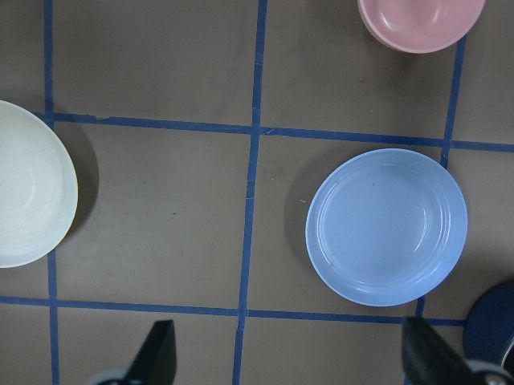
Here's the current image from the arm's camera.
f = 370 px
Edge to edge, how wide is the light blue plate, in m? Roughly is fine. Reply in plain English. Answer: The light blue plate has a width of 0.20 m.
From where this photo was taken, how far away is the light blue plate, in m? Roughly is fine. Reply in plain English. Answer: The light blue plate lies at roughly 0.48 m from the camera.
